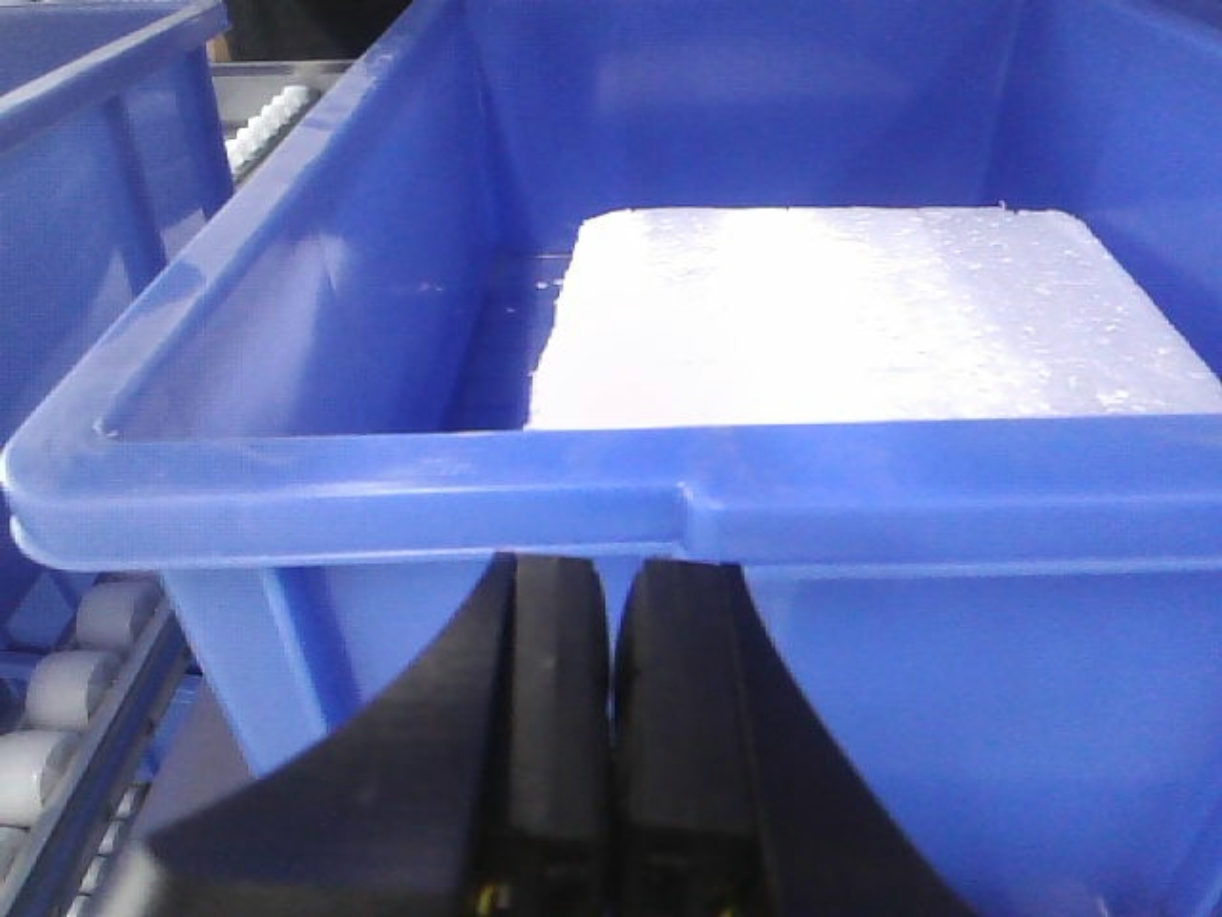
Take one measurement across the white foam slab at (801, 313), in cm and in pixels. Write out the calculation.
Physical size: about 23.3 cm
Edges: (555, 320), (1153, 305)
Size in pixels = sqrt((1153 - 555)^2 + (320 - 305)^2) = 598 px
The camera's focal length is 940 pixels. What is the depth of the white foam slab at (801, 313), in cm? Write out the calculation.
Distance = focal length * physical size / size in pixels = 940 * 23.3 / 598 = 36.6 cm
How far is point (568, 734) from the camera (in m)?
0.082
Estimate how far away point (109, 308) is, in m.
0.429
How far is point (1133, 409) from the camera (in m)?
0.312
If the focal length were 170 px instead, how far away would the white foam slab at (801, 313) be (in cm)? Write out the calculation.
Distance = focal length * physical size / size in pixels = 170 * 23.3 / 598 = 6.6 cm
